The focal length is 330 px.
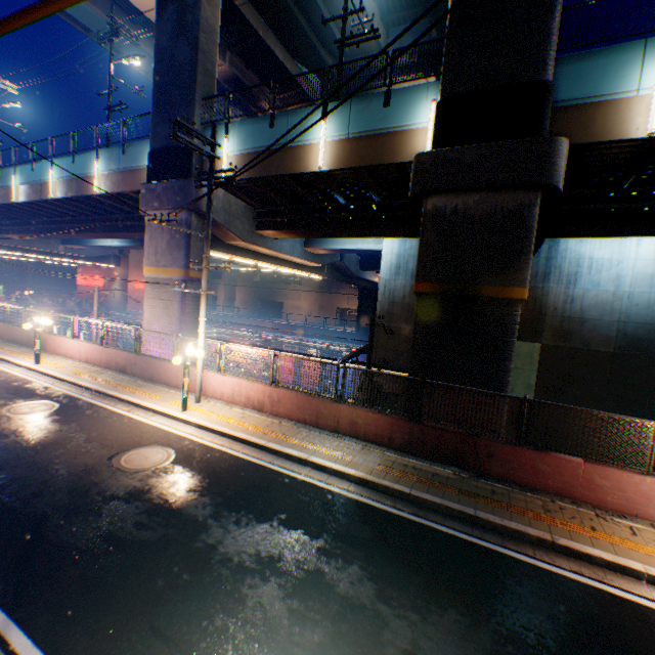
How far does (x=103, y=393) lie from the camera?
1265 cm

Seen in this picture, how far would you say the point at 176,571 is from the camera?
5137 millimetres

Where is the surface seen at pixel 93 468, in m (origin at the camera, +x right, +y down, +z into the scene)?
(-5.54, 3.33, 7.76)

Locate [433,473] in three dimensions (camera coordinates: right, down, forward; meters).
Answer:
(2.76, 3.81, 8.55)

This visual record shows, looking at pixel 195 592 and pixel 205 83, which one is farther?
pixel 205 83

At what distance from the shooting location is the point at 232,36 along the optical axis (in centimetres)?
2636

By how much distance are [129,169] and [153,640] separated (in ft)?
68.6

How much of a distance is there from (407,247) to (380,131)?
9.22m

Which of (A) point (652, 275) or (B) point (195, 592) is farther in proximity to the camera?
(A) point (652, 275)

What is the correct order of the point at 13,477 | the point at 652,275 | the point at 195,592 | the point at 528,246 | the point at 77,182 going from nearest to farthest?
the point at 195,592 < the point at 13,477 < the point at 528,246 < the point at 652,275 < the point at 77,182

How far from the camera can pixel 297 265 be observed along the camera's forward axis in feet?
84.5

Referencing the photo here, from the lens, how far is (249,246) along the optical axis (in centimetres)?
1912

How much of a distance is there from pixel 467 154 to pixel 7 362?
2197 centimetres

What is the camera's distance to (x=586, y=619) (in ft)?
16.2

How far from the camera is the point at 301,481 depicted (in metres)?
7.99

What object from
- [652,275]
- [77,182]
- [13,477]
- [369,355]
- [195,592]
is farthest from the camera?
[77,182]

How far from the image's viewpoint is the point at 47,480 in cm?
714

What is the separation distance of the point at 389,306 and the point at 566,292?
9307 mm

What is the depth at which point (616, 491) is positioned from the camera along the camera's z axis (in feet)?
24.4

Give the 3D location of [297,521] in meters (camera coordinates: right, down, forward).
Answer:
(-0.60, 3.88, 6.55)

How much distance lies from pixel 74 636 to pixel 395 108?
14.9 m

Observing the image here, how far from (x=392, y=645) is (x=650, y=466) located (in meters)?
7.05
